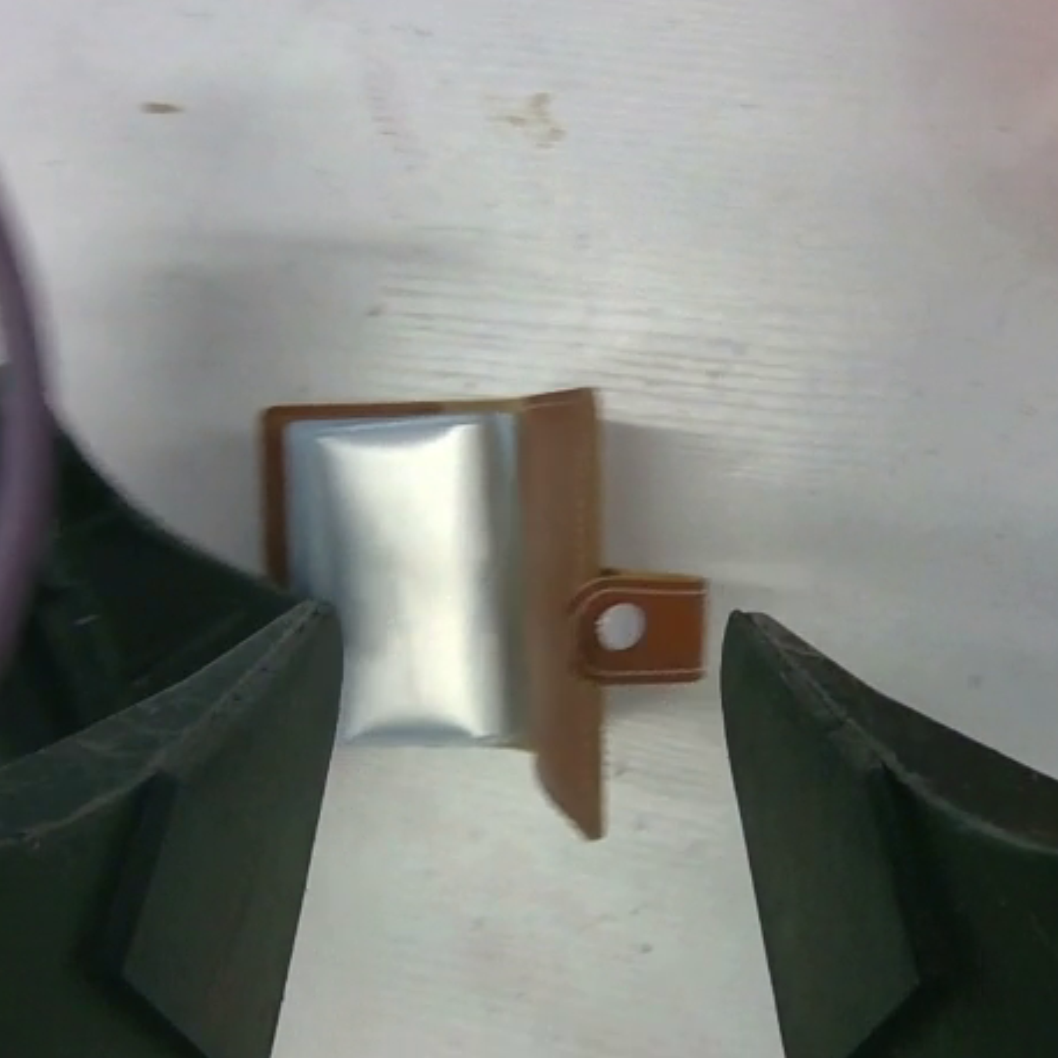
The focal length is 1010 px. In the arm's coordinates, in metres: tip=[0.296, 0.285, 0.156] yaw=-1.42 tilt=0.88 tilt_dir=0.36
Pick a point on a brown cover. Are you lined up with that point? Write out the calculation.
Brown cover: at (571, 713)
Where the gripper would land, going straight down: (654, 555)
Gap right in the image ≈ -0.020 m
Gap up in the image ≈ -0.043 m
Image right, in the arm's axes = (cos(yaw), sin(yaw)) = (cos(-1.42), sin(-1.42)) = (0.150, -0.989)
Image up, in the arm's axes = (-sin(yaw), cos(yaw)) = (0.989, 0.150)
Move = gap right · image right + gap up · image up = -0.020 · (0.150, -0.989) + (-0.043) · (0.989, 0.150) = (-0.046, 0.013) m
Goal = tip + move = (0.296, 0.285) + (-0.046, 0.013) = (0.250, 0.298) m
Length of the move = √((-0.046)² + 0.013²) = 0.048 m
Lined up (within 0.02 m)? 0.048 ≥ 0.02, so no
